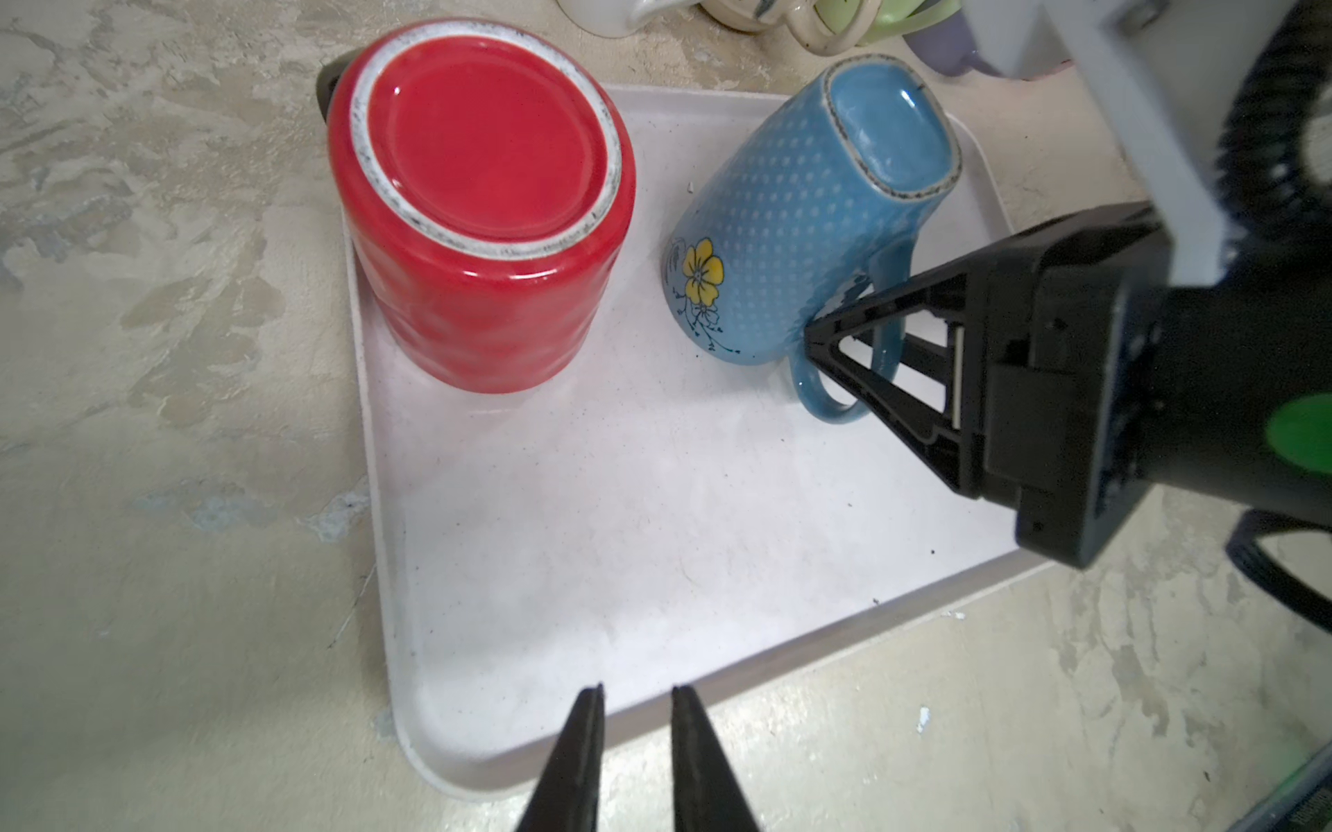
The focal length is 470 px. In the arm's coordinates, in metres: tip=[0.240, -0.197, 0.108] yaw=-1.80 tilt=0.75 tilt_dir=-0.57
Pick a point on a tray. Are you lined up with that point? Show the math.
Tray: pixel (566, 573)
Going straight down, the gripper lands at: (574, 598)
Gap right in the picture ≈ -0.003 m
Gap up in the picture ≈ 0.009 m
Picture right, in the arm's axes = (cos(yaw), sin(yaw)) = (cos(-1.80), sin(-1.80)) = (-0.227, -0.974)
Picture up, in the arm's axes = (-sin(yaw), cos(yaw)) = (0.974, -0.227)
Move = gap right · picture right + gap up · picture up = -0.003 · (-0.227, -0.974) + 0.009 · (0.974, -0.227) = (0.009, 0.001) m
New position = tip + move = (0.240, -0.197) + (0.009, 0.001) = (0.249, -0.196) m
Length of the move = √(0.009² + 0.001²) = 0.009 m
Lined up (within 0.02 m)? 0.009 < 0.02, so yes
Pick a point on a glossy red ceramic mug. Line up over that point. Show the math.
Glossy red ceramic mug: pixel (479, 140)
Going straight down, the gripper lands at: (574, 598)
Gap right in the picture ≈ -0.041 m
Gap up in the picture ≈ 0.117 m
Picture right, in the arm's axes = (cos(yaw), sin(yaw)) = (cos(-1.80), sin(-1.80)) = (-0.227, -0.974)
Picture up, in the arm's axes = (-sin(yaw), cos(yaw)) = (0.974, -0.227)
Move = gap right · picture right + gap up · picture up = -0.041 · (-0.227, -0.974) + 0.117 · (0.974, -0.227) = (0.123, 0.013) m
New position = tip + move = (0.240, -0.197) + (0.123, 0.013) = (0.363, -0.184) m
Length of the move = √(0.123² + 0.013²) = 0.124 m
Already lined up (within 0.02 m)? 0.124 ≥ 0.02, so no
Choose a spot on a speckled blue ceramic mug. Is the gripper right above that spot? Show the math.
Speckled blue ceramic mug: pixel (802, 223)
Going straight down, the gripper lands at: (574, 598)
Gap right in the picture ≈ 0.062 m
Gap up in the picture ≈ 0.119 m
Picture right, in the arm's axes = (cos(yaw), sin(yaw)) = (cos(-1.80), sin(-1.80)) = (-0.227, -0.974)
Picture up, in the arm's axes = (-sin(yaw), cos(yaw)) = (0.974, -0.227)
Move = gap right · picture right + gap up · picture up = 0.062 · (-0.227, -0.974) + 0.119 · (0.974, -0.227) = (0.102, -0.087) m
New position = tip + move = (0.240, -0.197) + (0.102, -0.087) = (0.342, -0.284) m
Length of the move = √(0.102² + (-0.087)²) = 0.134 m
Lined up (within 0.02 m)? 0.134 ≥ 0.02, so no
